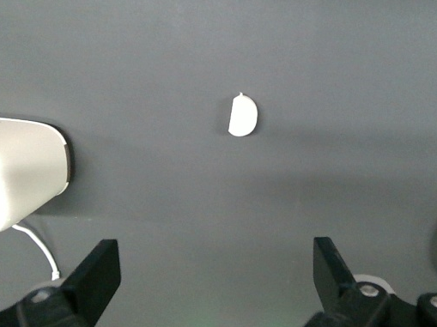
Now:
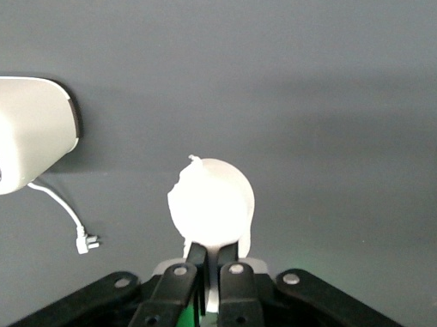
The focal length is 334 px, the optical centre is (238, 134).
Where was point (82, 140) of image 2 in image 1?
[72, 185]
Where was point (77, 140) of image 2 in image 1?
[67, 184]
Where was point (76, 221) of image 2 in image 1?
[53, 265]
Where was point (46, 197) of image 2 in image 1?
[27, 240]
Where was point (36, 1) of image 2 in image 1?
[48, 53]
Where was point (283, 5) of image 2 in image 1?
[274, 77]
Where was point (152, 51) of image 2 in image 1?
[150, 106]
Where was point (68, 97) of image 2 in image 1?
[64, 142]
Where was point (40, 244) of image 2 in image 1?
[11, 288]
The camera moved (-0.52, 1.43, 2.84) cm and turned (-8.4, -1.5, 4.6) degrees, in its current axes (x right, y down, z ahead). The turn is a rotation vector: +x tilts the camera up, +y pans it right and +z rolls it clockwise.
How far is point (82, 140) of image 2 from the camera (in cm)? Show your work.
Match in image 1: (72, 185)
Lens distortion: small
Without the rotation = (72, 185) rotated by (8.4, 1.5, -4.6) degrees = (88, 148)
Parallax in y = 148 - 140 = 8 px, too small to triangulate
Depth ~ 58.7 cm
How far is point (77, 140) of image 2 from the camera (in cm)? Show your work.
Match in image 1: (67, 184)
Lens distortion: small
Without the rotation = (67, 184) rotated by (8.4, 1.5, -4.6) degrees = (83, 147)
Parallax in y = 147 - 140 = 7 px, too small to triangulate
Depth ~ 56.8 cm
